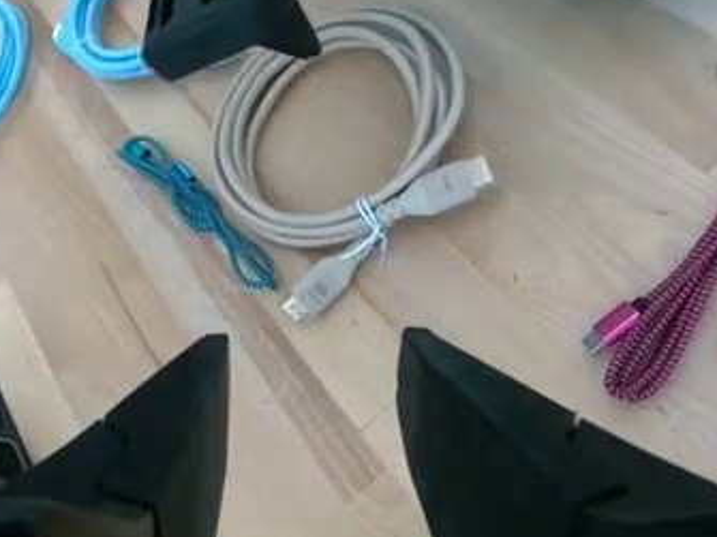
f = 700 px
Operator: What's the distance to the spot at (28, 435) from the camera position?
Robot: 16.7 inches
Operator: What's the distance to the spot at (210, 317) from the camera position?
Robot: 15.4 inches
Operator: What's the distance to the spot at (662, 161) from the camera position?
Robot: 12.7 inches
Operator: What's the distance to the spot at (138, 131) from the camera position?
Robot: 17.7 inches
